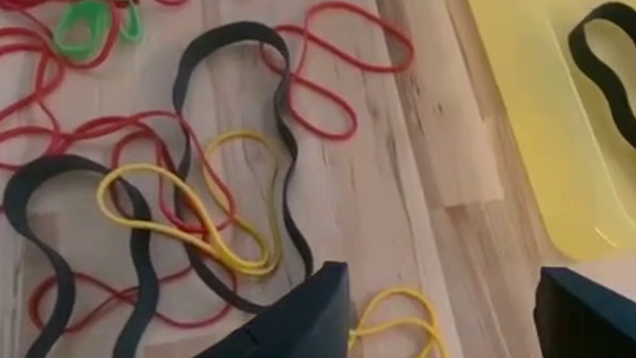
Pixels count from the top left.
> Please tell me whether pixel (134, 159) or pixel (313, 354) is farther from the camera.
Between pixel (134, 159) and pixel (313, 354), the object deeper in the scene is pixel (134, 159).
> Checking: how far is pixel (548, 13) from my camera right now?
Pixel (548, 13) has a depth from the camera of 30.8 centimetres.
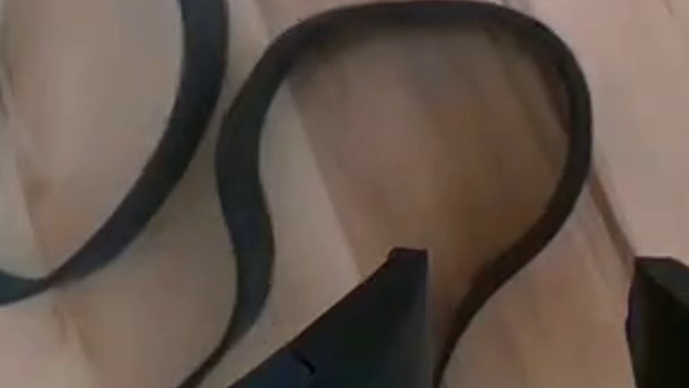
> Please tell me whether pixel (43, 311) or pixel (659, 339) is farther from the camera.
Between pixel (43, 311) and pixel (659, 339), the object deeper in the scene is pixel (43, 311).
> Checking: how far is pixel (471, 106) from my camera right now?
Pixel (471, 106) has a depth from the camera of 11.5 centimetres.
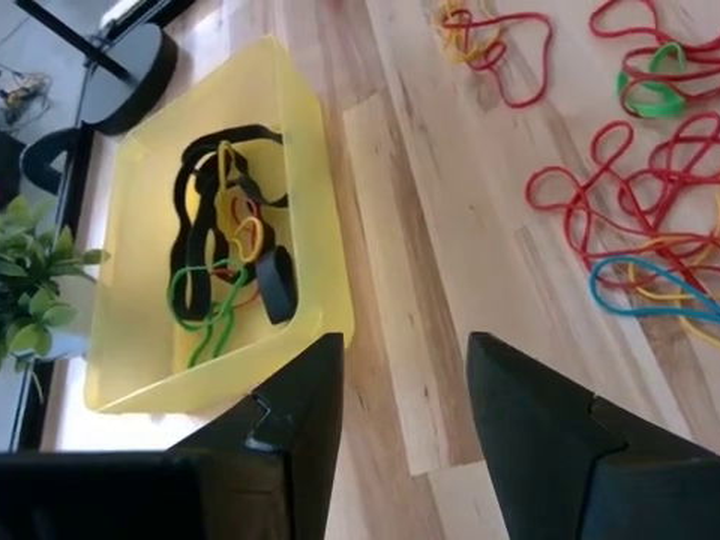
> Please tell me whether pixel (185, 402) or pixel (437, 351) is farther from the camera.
Between pixel (185, 402) and pixel (437, 351), the object deeper in the scene is pixel (185, 402).
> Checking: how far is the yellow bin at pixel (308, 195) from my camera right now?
The yellow bin at pixel (308, 195) has a depth from the camera of 31.0 centimetres.
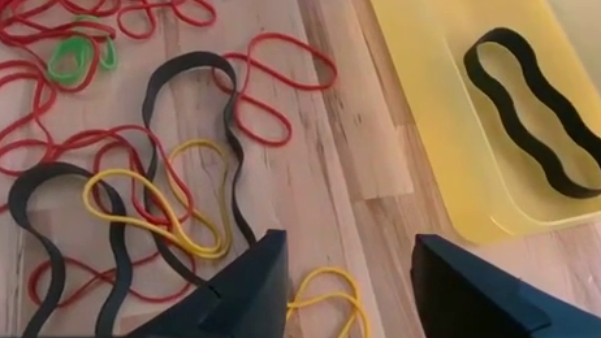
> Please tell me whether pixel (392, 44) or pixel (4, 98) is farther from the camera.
Between pixel (392, 44) and pixel (4, 98), the object deeper in the scene is pixel (392, 44).
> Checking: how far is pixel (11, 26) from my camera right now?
Pixel (11, 26) has a depth from the camera of 26.7 centimetres.
